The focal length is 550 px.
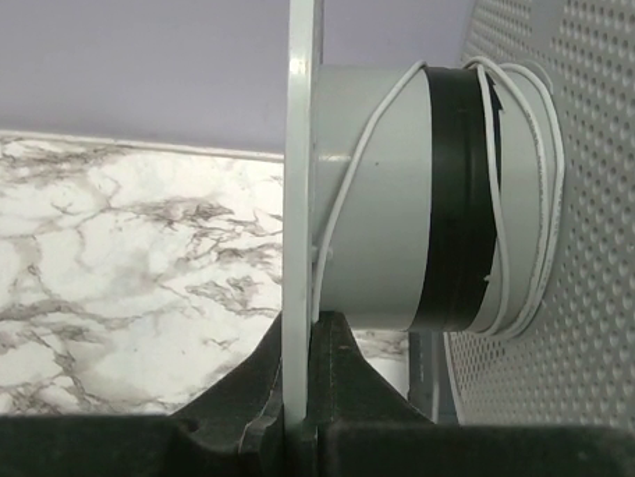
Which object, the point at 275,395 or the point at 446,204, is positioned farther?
the point at 446,204

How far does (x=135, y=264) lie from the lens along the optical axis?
55.7 centimetres

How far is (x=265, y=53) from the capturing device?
52.4 centimetres

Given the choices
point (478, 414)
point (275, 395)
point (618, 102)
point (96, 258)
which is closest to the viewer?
point (275, 395)

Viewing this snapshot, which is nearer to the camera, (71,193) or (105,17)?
(105,17)

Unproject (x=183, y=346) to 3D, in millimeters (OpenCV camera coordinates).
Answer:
(-128, 104, 524)

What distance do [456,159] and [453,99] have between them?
0.017 meters

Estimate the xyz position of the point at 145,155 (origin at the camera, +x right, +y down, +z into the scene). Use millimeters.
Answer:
(-192, -92, 622)

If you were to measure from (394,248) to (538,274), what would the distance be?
0.038m

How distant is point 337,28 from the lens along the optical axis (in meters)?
0.496

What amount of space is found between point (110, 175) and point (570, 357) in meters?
0.564

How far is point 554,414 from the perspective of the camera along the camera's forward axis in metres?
0.132

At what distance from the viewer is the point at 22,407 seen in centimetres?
47.9

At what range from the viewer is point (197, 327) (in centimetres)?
53.5

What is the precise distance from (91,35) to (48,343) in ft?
0.935

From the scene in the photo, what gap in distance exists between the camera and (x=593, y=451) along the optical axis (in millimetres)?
32

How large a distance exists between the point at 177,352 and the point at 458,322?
0.412 metres

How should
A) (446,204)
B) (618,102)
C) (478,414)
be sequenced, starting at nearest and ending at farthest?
(618,102), (446,204), (478,414)

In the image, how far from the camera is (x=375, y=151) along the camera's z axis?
13.5 centimetres

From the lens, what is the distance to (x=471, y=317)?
0.153 metres

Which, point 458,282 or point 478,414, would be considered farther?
point 478,414

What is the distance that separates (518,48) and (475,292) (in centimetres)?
7.6

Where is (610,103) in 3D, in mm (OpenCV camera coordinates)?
(63, -29, 115)
